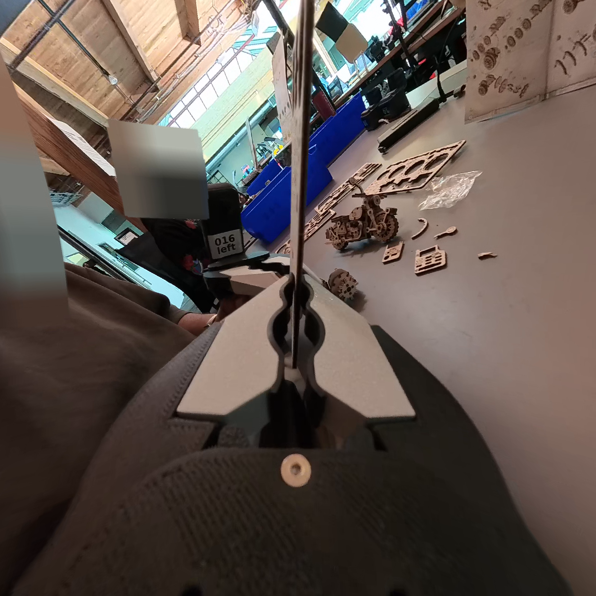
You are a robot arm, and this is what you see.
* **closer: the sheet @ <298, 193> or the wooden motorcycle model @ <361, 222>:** the sheet
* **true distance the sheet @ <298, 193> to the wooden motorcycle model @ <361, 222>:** 25.2 centimeters
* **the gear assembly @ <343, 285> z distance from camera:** 28.3 centimeters
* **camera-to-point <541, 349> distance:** 14.4 centimeters
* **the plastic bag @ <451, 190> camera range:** 29.8 centimeters
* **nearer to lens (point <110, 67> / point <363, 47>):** point <363, 47>
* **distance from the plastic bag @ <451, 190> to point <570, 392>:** 25.0 centimeters
